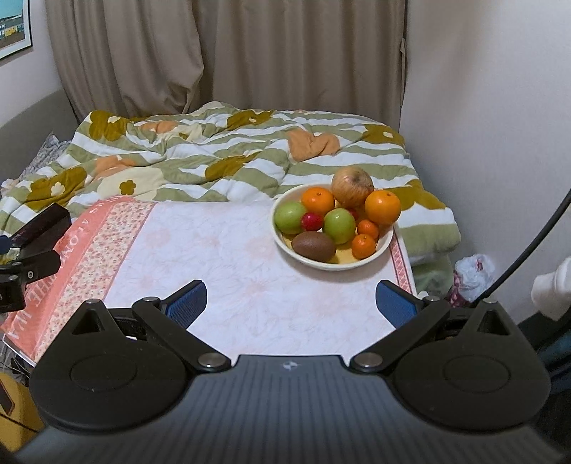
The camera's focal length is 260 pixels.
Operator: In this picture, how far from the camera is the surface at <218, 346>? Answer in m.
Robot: About 0.299 m.
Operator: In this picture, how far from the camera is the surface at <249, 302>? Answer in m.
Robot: About 0.350 m.
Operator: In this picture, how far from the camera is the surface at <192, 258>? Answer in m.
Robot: About 0.406 m.
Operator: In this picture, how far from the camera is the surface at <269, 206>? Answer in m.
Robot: About 0.498 m.
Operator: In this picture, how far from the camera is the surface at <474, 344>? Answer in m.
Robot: About 0.053 m.
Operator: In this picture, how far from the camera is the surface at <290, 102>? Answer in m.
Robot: About 1.459 m.
